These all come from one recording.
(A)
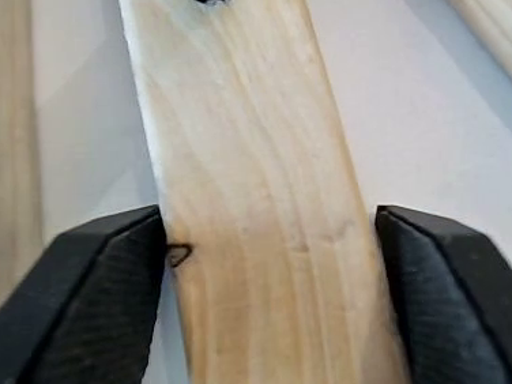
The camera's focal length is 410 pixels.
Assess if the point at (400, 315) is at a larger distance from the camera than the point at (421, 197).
nope

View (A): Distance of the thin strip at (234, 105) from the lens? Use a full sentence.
The distance between the camera and the thin strip at (234, 105) comes out to 9.1 centimetres.

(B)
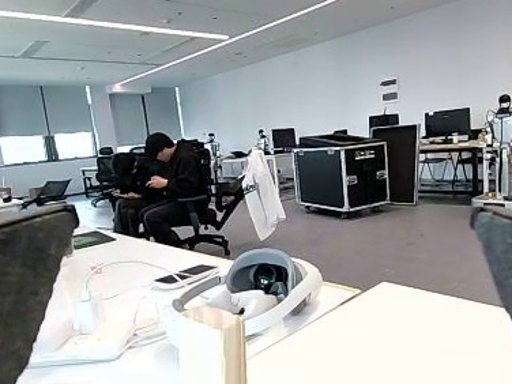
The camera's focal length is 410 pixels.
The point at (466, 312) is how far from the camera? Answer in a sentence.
By my estimate, the point at (466, 312) is 66.9 centimetres from the camera.

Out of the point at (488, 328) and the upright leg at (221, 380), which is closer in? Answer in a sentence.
Comparing the point at (488, 328) and the upright leg at (221, 380), the smaller distance from the camera belongs to the upright leg at (221, 380).

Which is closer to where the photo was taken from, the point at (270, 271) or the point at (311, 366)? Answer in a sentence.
Measured from the camera, the closer of the point at (270, 271) and the point at (311, 366) is the point at (311, 366).

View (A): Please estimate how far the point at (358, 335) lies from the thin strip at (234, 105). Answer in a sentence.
The straight-line distance between the point at (358, 335) and the thin strip at (234, 105) is 5.4 centimetres.

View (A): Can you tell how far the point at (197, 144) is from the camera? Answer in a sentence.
Looking through the camera, the point at (197, 144) is about 9.0 centimetres away.

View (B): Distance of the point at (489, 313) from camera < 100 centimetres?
yep

